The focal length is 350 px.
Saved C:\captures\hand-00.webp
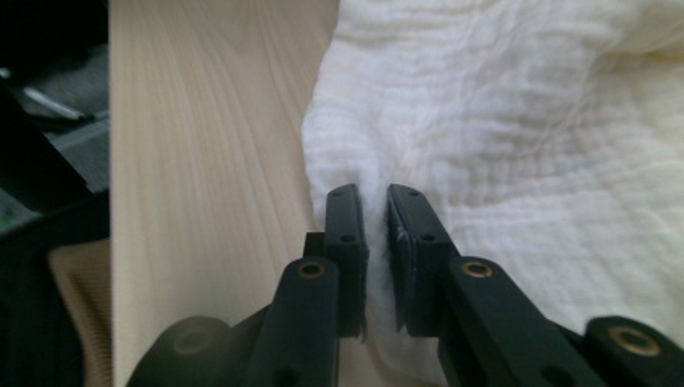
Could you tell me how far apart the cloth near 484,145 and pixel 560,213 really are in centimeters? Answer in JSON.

{"value_cm": 3.0}

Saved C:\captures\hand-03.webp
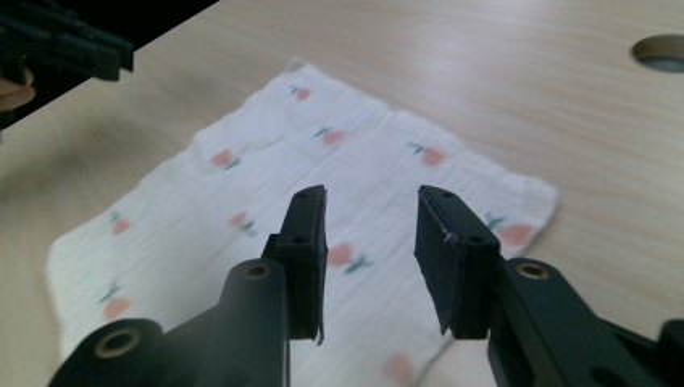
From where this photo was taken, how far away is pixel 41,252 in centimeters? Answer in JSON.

{"value_cm": 28.3}

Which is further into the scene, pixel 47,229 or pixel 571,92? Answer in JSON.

{"value": "pixel 47,229"}

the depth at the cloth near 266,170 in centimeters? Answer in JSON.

{"value_cm": 27.8}

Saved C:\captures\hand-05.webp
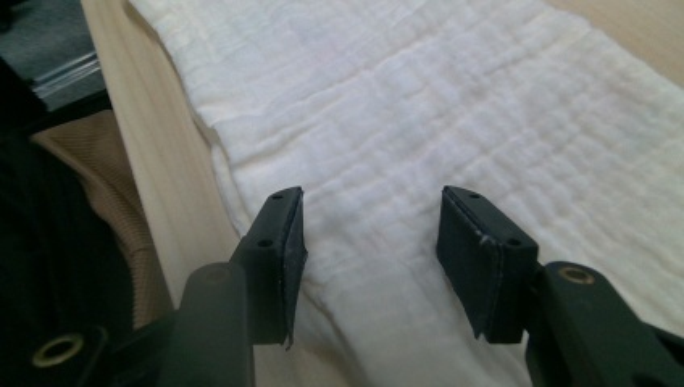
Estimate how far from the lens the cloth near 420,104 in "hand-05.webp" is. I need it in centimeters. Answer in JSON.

{"value_cm": 13.4}

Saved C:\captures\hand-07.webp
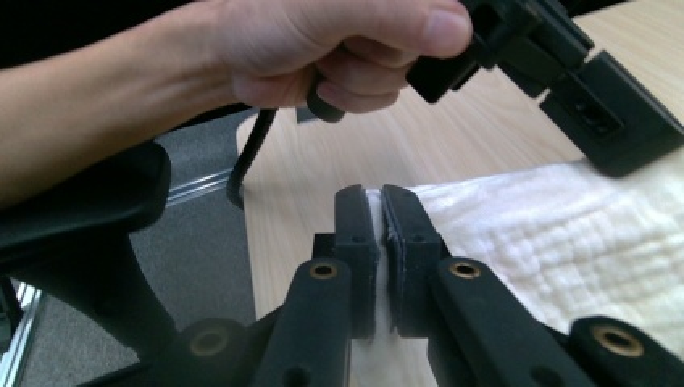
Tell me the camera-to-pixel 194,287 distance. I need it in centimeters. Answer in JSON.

{"value_cm": 101.1}

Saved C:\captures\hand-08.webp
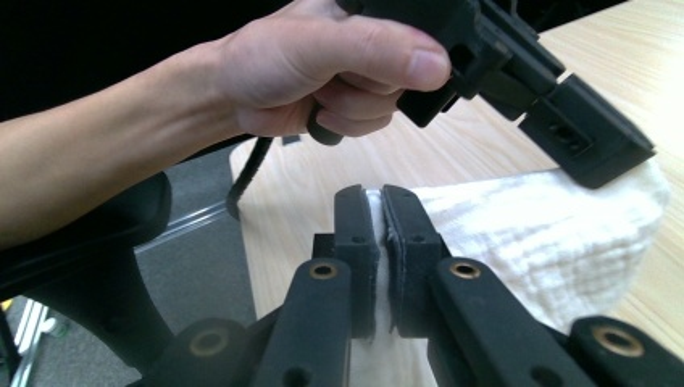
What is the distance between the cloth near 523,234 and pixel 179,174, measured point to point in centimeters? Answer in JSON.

{"value_cm": 162.2}

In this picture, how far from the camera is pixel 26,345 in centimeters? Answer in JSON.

{"value_cm": 104.2}

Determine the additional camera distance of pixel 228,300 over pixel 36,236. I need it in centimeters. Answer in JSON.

{"value_cm": 78.4}

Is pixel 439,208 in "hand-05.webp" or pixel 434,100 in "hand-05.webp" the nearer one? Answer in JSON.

{"value": "pixel 439,208 in \"hand-05.webp\""}

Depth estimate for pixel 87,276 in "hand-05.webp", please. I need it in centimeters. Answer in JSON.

{"value_cm": 18.9}

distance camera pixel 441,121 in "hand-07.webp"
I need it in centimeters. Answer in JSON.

{"value_cm": 31.4}

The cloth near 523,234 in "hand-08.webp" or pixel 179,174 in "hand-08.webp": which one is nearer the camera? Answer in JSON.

{"value": "cloth near 523,234 in \"hand-08.webp\""}

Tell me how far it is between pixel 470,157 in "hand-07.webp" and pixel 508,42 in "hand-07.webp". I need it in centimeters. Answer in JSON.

{"value_cm": 17.8}

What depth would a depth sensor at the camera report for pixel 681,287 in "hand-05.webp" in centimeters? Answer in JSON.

{"value_cm": 10.0}

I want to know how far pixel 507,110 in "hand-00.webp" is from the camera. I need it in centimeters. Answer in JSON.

{"value_cm": 11.8}

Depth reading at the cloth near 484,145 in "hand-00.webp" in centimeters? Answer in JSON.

{"value_cm": 11.4}

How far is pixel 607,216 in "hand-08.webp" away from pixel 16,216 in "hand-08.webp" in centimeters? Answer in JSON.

{"value_cm": 32.9}

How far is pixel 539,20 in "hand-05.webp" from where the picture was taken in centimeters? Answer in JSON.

{"value_cm": 14.4}

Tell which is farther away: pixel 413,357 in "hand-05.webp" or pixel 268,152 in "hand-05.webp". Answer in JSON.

{"value": "pixel 268,152 in \"hand-05.webp\""}

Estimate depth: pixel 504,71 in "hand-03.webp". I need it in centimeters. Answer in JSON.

{"value_cm": 28.5}

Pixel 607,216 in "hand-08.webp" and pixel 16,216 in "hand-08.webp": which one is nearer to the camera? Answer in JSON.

{"value": "pixel 607,216 in \"hand-08.webp\""}

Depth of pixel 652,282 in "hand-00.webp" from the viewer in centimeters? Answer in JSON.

{"value_cm": 8.9}

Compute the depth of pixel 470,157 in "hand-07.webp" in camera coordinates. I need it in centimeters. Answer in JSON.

{"value_cm": 28.0}

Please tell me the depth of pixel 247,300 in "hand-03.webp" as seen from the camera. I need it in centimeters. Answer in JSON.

{"value_cm": 6.1}

